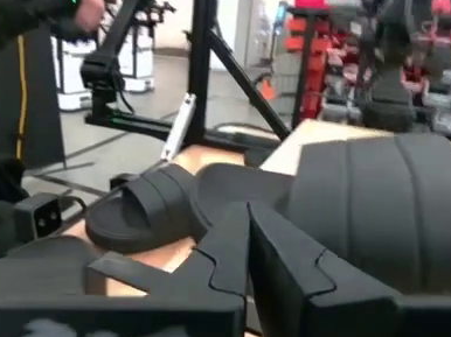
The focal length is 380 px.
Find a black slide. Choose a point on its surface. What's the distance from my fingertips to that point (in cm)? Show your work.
Where the fingertips would meet: at (245, 215), depth ≈ 10.9 cm
Black slide: at (140, 220), depth ≈ 44.2 cm
Ahead = object depth - fingertip depth = 44.2 - 10.9 = 33.3 cm
Right of the fingertips ≈ -9.1 cm
Down from the fingertips ≈ 6.4 cm
Distance = √(ahead² + right² + down²) = √(33.3² + (-9.1)² + 6.4²) = 35.1 cm
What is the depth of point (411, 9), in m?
0.50
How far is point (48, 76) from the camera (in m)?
2.27
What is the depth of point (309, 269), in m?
0.06
